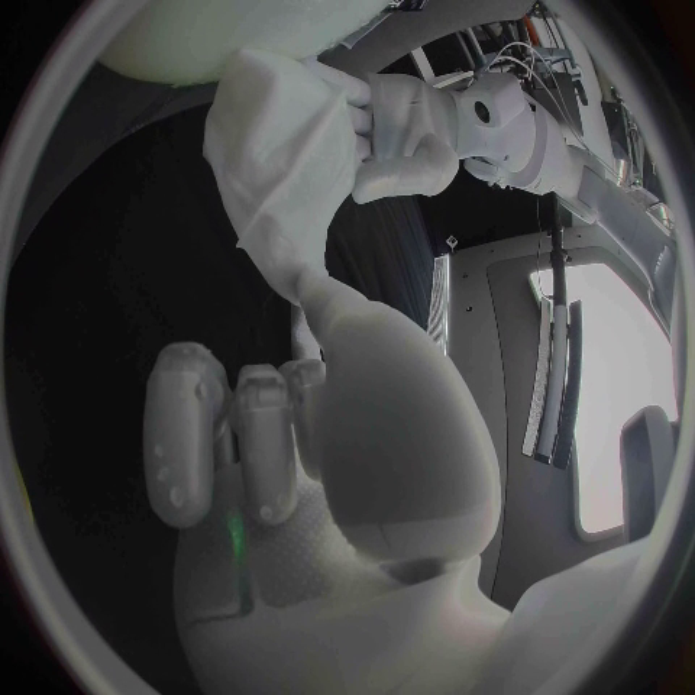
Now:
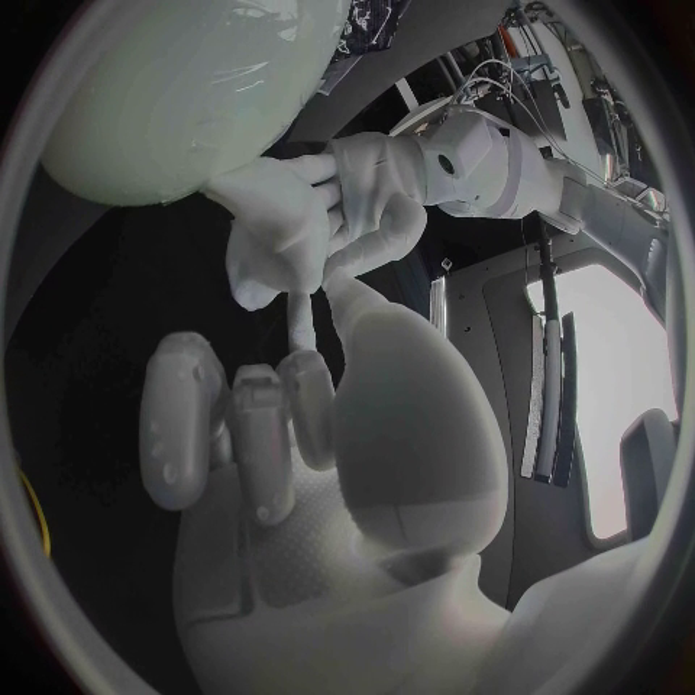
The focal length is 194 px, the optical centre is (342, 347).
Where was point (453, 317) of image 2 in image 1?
[456, 296]
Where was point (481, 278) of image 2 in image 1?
[486, 260]
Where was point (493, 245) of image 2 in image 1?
[500, 228]
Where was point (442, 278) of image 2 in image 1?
[446, 256]
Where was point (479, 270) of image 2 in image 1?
[485, 251]
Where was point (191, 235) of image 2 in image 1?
[193, 191]
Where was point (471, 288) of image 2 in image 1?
[475, 269]
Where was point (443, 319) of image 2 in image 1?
[446, 296]
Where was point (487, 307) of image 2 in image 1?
[490, 289]
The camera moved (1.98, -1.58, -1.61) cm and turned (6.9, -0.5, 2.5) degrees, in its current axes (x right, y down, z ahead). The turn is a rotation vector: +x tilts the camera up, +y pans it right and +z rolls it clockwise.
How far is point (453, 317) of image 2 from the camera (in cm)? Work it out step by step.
Match in image 1: (456, 296)
Lens distortion: too large to triangulate
Estimated depth ~ 223.4 cm
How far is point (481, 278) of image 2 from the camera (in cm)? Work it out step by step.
Match in image 1: (486, 260)
Lens distortion: too large to triangulate
Estimated depth ~ 224.8 cm
